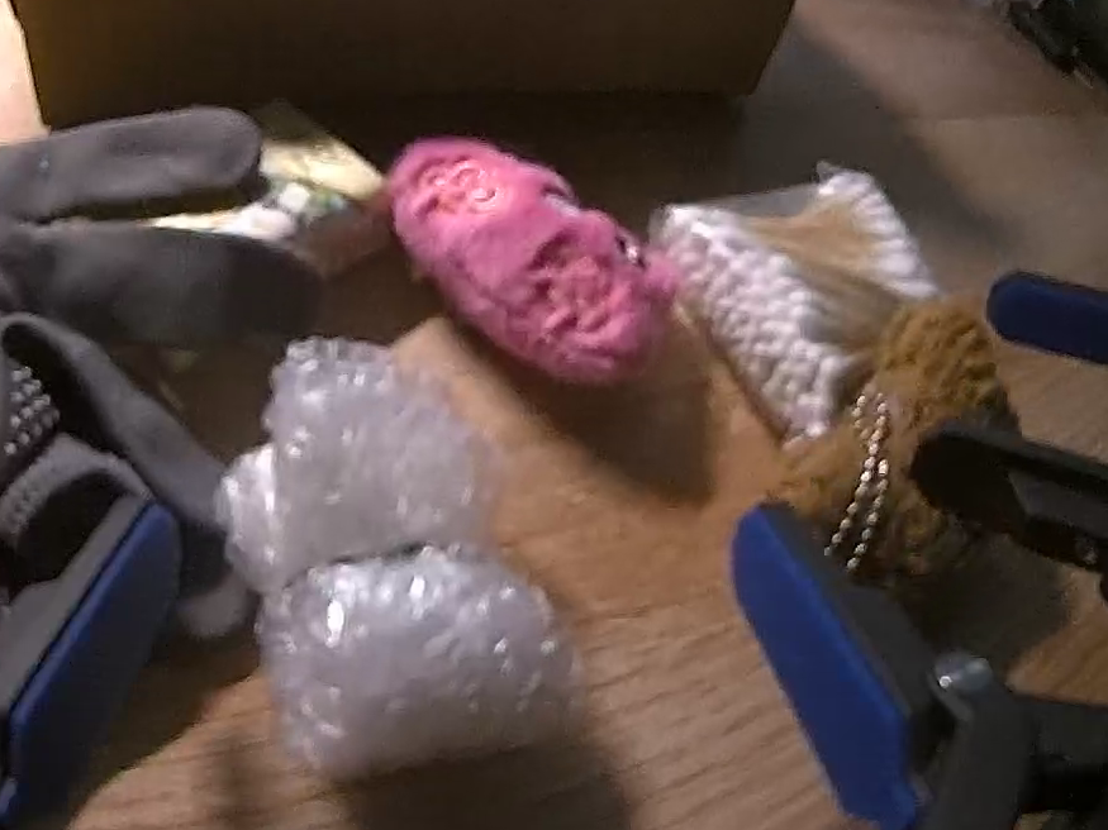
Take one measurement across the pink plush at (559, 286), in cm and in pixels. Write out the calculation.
True size ≈ 7.4 cm
Endpoints: (395, 161), (649, 354)
Apparent size = √((649 − 395)² + (354 − 161)²) = 319 px
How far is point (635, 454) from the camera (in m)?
0.170
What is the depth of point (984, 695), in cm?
6.2
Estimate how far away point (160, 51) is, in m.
0.196
